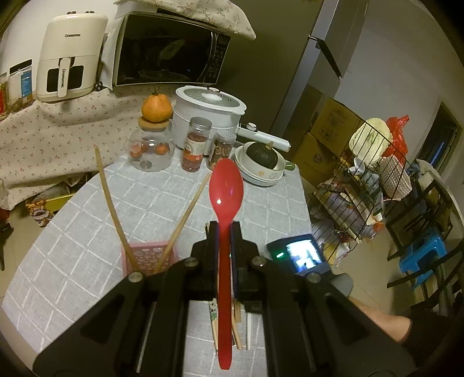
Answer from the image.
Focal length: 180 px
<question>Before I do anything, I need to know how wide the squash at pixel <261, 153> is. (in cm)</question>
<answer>approximately 9.2 cm</answer>
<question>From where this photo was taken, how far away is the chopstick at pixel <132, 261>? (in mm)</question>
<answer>approximately 195 mm</answer>
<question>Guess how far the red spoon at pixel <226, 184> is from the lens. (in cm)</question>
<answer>approximately 14.5 cm</answer>
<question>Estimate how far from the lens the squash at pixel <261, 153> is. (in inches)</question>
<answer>approximately 19.6 in</answer>
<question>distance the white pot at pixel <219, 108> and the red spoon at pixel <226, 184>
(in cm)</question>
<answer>approximately 37.3 cm</answer>
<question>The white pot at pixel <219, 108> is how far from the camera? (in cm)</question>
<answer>approximately 45.7 cm</answer>
